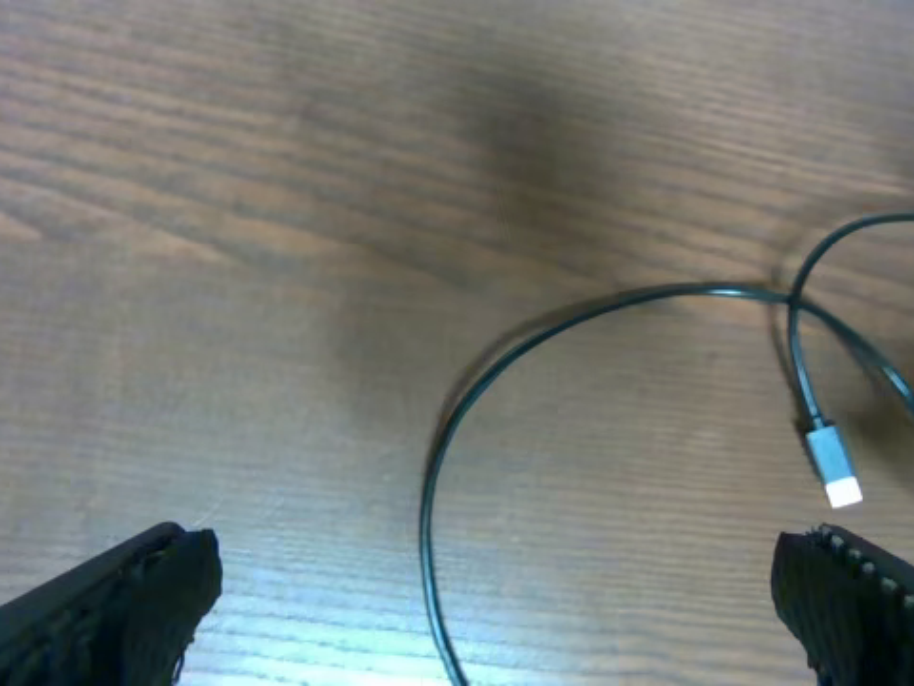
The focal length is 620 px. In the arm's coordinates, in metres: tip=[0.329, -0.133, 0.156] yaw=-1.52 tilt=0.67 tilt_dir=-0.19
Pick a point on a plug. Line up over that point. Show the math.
Plug: pixel (829, 454)
Where the gripper would land: (423, 502)
Gap right in the image ≈ 0.181 m
Gap up in the image ≈ 0.021 m
Image right, in the arm's axes = (cos(yaw), sin(yaw)) = (cos(-1.52), sin(-1.52)) = (0.051, -0.999)
Image up, in the arm's axes = (-sin(yaw), cos(yaw)) = (0.999, 0.051)
Move = gap right · image right + gap up · image up = 0.181 · (0.051, -0.999) + 0.021 · (0.999, 0.051) = (0.030, -0.180) m
New position = tip + move = (0.329, -0.133) + (0.030, -0.180) = (0.359, -0.313) m
Length of the move = √(0.030² + (-0.180)²) = 0.182 m
Lined up before the move (within 0.02 m)? 0.182 ≥ 0.02, so no
